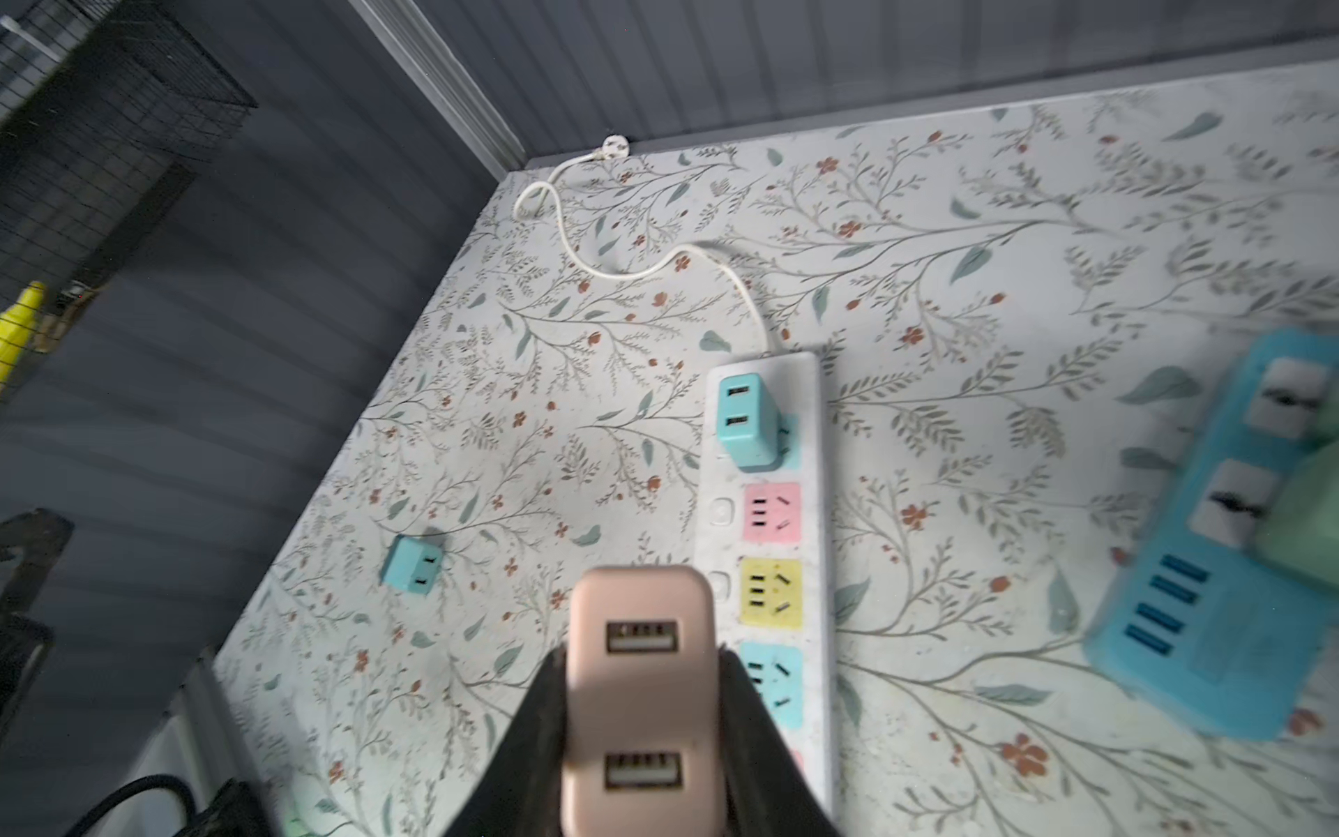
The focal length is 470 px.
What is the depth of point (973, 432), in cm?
27.0
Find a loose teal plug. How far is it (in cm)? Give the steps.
Location: (413, 563)
Opposite edges: (388, 556), (436, 574)
Apparent size = sqrt((436 - 388)^2 + (574 - 556)^2) = 51 px
True size ≈ 4.6 cm
Depth = focal length * true size / apparent size = 470 * 4.6 / 51 = 42.4 cm
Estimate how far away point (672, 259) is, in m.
0.443
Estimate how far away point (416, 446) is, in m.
0.531
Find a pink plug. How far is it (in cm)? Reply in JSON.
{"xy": [643, 674], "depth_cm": 7.7}
